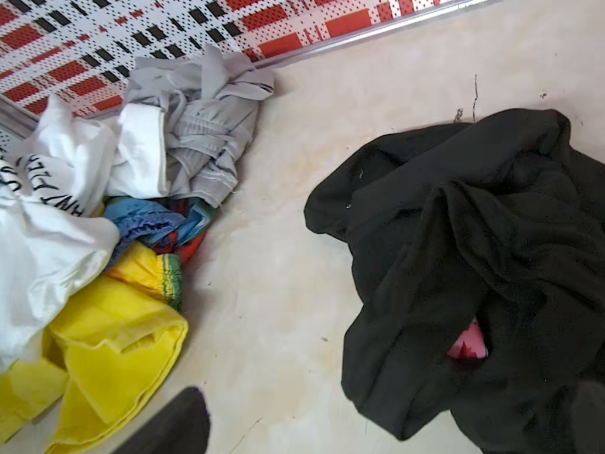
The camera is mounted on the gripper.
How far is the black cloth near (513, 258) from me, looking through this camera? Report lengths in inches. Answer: Roughly 8.2 in.
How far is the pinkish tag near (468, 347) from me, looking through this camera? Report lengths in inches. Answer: Roughly 8.4 in.
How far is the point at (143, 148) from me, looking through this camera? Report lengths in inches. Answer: Roughly 16.9 in.
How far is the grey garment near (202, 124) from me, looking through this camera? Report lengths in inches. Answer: Roughly 17.7 in.
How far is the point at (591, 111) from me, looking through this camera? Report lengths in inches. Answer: Roughly 10.9 in.
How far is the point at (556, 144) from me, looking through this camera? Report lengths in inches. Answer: Roughly 8.9 in.
